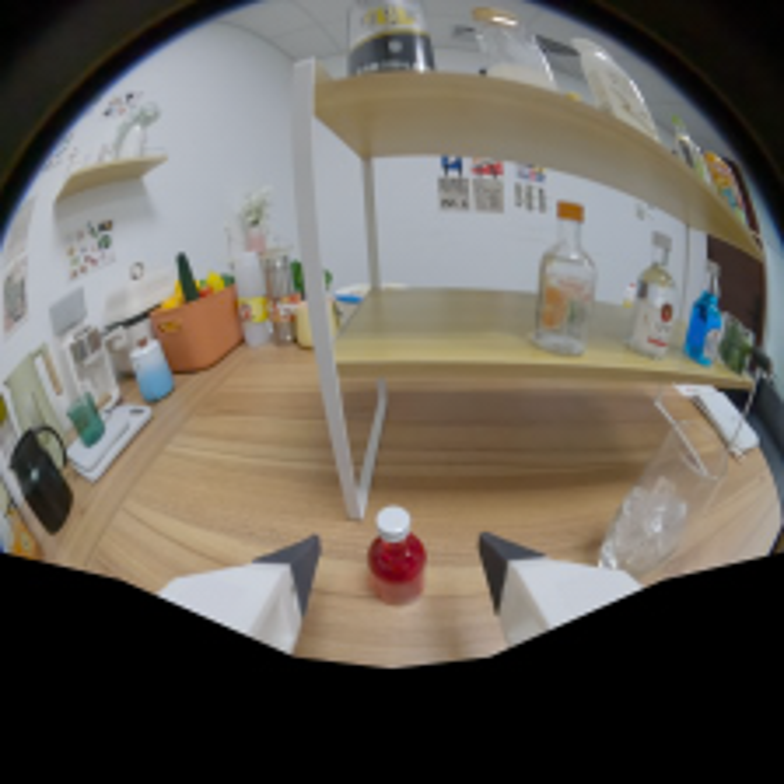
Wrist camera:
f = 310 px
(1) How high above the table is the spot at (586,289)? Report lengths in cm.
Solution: Its height is 20.5 cm.
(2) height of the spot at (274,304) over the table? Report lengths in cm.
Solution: It's 9.6 cm up.
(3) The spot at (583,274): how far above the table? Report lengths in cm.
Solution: Its height is 21.4 cm.
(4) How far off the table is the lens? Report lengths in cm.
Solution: It's 23.4 cm up.
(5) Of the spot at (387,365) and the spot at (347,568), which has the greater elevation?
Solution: The spot at (387,365) is higher.
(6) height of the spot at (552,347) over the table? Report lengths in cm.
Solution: It's 16.4 cm up.
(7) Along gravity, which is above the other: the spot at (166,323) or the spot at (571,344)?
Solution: It's the spot at (571,344).
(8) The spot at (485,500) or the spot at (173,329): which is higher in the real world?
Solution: It's the spot at (173,329).
